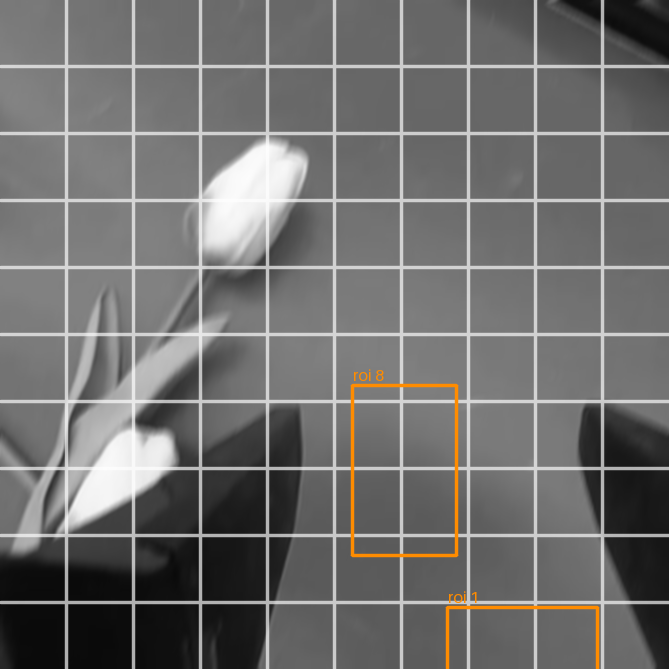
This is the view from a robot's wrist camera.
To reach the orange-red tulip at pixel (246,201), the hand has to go left.
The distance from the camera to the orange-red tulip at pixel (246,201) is 8.0in.
